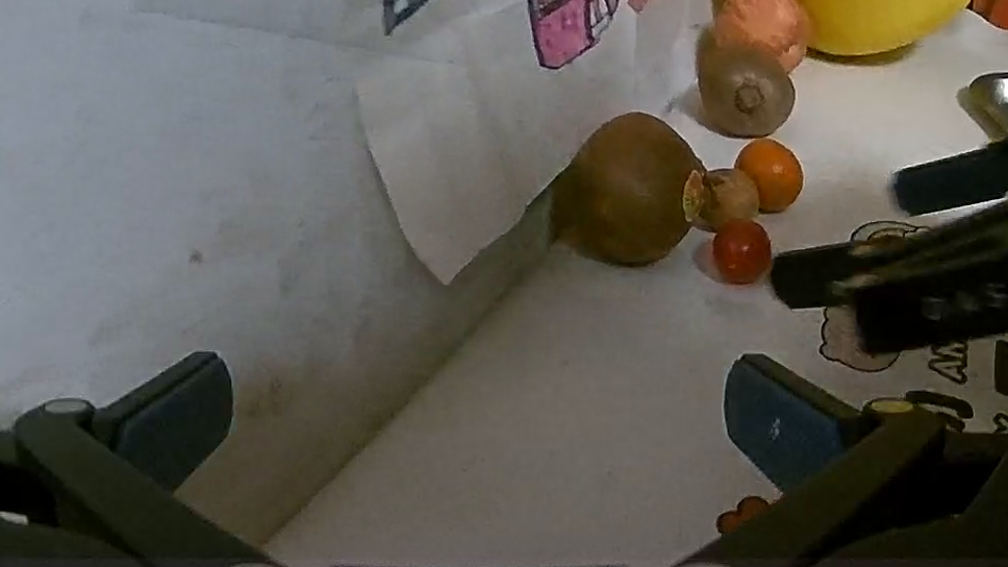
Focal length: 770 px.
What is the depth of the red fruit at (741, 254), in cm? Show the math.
Real size: about 2.5 cm
Endpoints: (741, 220), (741, 284)
Size in pixels = 284 - 220 = 64 px
Depth = focal length * real size / size in pixels = 770 * 2.5 / 64 = 30.1 cm
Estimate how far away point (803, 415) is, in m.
0.109
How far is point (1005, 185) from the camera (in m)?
0.216
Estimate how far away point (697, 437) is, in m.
0.225
